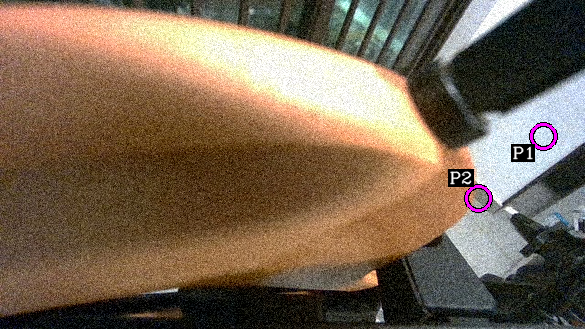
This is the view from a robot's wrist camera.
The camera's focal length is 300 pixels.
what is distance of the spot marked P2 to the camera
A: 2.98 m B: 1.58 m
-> B
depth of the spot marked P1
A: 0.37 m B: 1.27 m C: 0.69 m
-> B
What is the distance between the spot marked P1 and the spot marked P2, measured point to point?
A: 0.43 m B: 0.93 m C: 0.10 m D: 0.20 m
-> A
